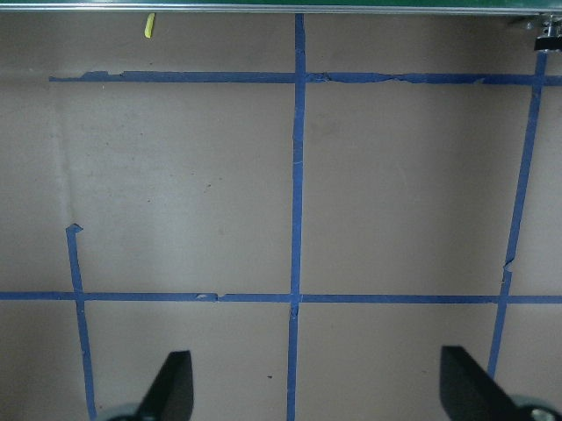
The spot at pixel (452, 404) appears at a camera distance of 0.13 m.
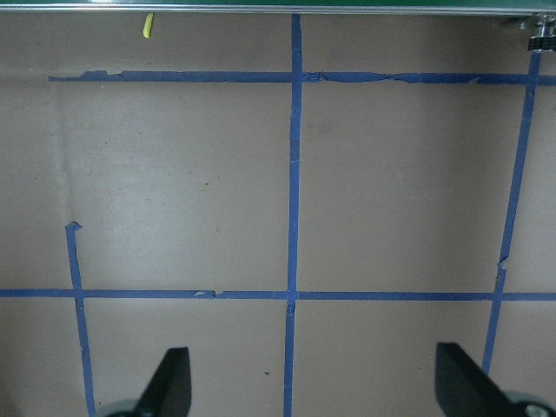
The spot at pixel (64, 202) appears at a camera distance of 0.44 m.
